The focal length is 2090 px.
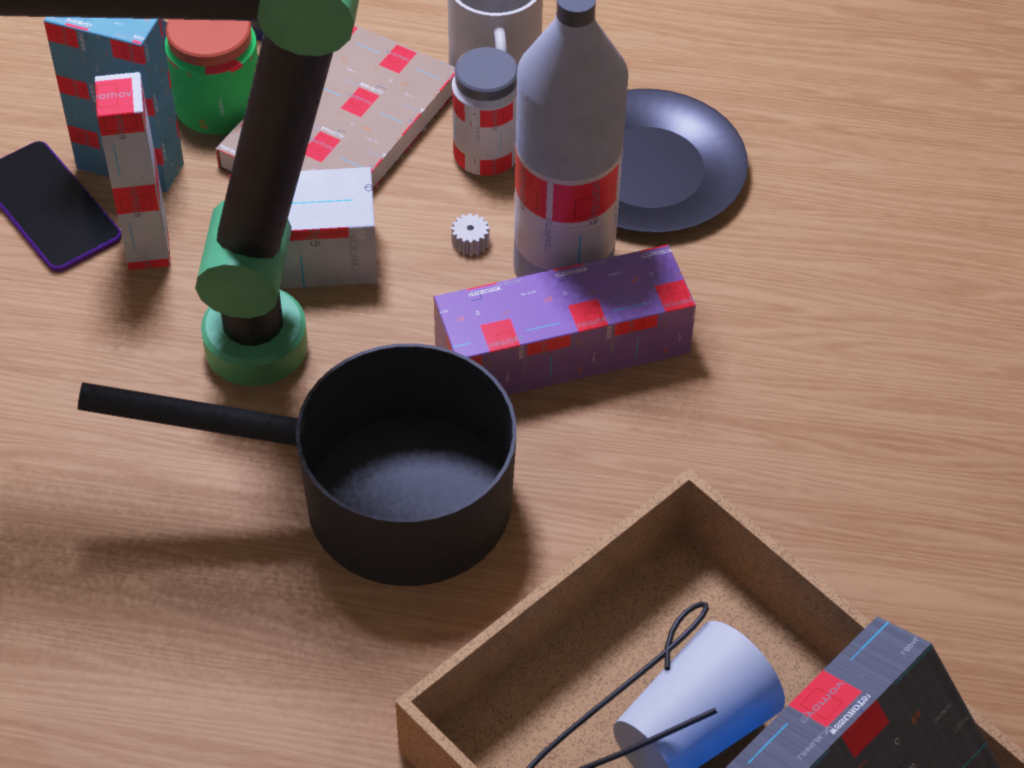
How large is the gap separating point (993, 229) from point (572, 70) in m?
0.473

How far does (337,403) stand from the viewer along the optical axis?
5.501 ft

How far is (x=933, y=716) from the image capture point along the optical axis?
1.368 metres

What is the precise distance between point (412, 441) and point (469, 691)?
24.6 cm

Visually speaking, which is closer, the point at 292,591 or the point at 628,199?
the point at 292,591

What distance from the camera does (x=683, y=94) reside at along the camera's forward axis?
1944 millimetres

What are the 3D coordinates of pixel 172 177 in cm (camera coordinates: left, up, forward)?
(30.6, 18.6, 188.5)

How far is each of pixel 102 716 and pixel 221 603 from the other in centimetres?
12.7

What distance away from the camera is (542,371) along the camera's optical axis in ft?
5.697

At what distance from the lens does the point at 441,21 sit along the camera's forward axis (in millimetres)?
2021

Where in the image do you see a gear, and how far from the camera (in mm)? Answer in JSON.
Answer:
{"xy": [470, 234], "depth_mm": 1832}

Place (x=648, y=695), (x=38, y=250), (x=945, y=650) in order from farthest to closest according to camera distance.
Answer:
(x=38, y=250) → (x=945, y=650) → (x=648, y=695)

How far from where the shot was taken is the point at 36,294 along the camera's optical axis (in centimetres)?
180.9

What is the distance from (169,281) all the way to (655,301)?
16.81 inches

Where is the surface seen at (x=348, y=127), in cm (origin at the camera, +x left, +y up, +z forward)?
(14.8, 23.3, 189.9)

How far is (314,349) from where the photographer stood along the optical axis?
69.95 inches

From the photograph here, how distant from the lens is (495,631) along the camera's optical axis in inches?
60.08

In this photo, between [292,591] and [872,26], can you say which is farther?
[872,26]
